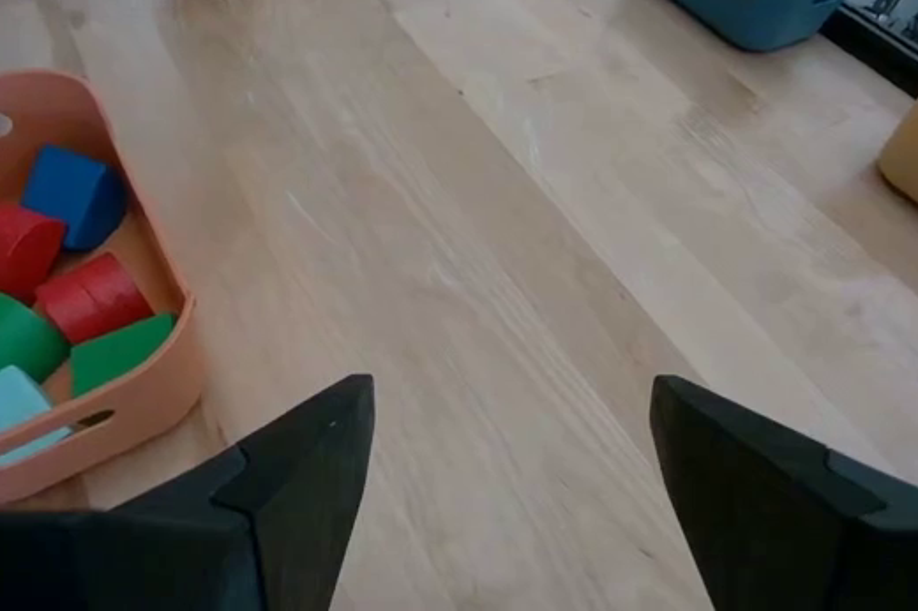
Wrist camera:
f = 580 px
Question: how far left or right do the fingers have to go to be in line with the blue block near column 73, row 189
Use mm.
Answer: left 172 mm

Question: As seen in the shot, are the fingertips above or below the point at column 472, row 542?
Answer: above

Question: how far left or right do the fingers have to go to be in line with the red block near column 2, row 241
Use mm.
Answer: left 184 mm

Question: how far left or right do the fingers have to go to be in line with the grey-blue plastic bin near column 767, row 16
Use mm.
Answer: right 192 mm

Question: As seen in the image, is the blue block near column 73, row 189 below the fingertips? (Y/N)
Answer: N

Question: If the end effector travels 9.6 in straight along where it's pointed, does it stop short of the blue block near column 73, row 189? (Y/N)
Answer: N

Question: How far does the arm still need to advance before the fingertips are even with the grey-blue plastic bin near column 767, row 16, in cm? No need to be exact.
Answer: 33 cm

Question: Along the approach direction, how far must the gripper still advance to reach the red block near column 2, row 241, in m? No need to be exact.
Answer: 0.11 m

